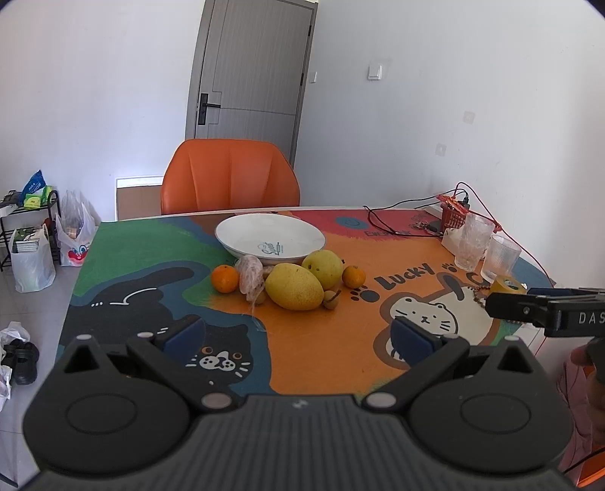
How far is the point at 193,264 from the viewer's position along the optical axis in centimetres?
45.4

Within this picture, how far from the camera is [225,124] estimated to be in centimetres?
185.1

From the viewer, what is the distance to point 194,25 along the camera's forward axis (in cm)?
136.5

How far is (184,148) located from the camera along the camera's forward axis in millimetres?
830

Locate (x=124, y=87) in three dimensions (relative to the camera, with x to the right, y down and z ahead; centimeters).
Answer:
(-116.9, -110.2, 136.4)

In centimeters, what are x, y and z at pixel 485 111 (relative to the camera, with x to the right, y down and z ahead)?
(71.9, -54.3, 80.7)

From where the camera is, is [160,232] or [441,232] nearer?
[160,232]

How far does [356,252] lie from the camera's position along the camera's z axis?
0.59m

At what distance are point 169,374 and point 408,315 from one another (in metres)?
0.40

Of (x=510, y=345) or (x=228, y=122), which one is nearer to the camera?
(x=510, y=345)

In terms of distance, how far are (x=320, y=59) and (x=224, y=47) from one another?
713 millimetres

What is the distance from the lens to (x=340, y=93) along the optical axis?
5.229 ft

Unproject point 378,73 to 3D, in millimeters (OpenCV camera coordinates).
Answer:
(431, -966, 1255)

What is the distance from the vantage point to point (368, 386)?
27.7 cm

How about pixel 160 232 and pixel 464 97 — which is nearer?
pixel 160 232

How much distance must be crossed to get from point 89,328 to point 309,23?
2.43m

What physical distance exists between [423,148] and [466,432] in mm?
1305

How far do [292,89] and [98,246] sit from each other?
198.3cm

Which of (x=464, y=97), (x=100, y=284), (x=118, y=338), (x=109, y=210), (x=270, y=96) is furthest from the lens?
(x=270, y=96)

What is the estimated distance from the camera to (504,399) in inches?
1.92

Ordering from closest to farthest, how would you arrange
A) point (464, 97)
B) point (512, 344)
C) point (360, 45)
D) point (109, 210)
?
point (512, 344) → point (464, 97) → point (360, 45) → point (109, 210)

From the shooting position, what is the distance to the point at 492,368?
2.48 inches

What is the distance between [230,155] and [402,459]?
999 millimetres
